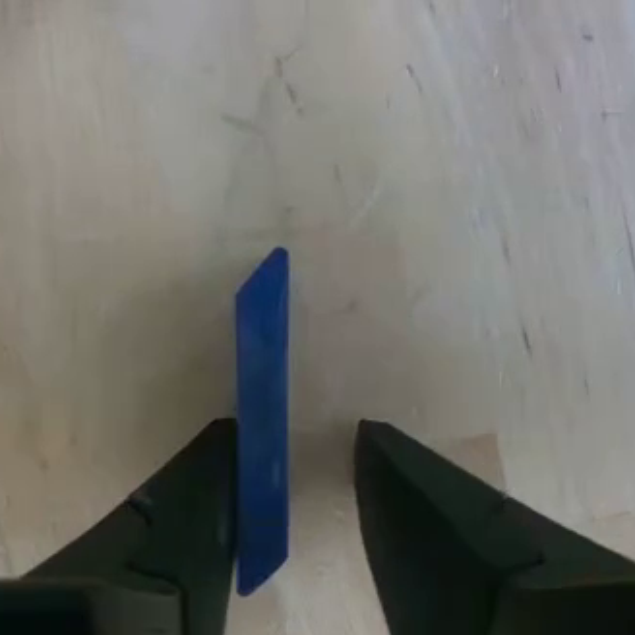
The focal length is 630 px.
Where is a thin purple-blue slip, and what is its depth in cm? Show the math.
Position in the image: (262, 301)
Opposite edges: (262, 262), (262, 583)
Apparent size = 583 - 262 = 321 px
Physical size ≈ 4.6 cm
Depth = focal length · physical size / apparent size = 630 · 4.6 / 321 = 9.0 cm
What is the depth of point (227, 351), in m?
0.104
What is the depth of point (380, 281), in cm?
10.2
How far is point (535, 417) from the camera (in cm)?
10.5
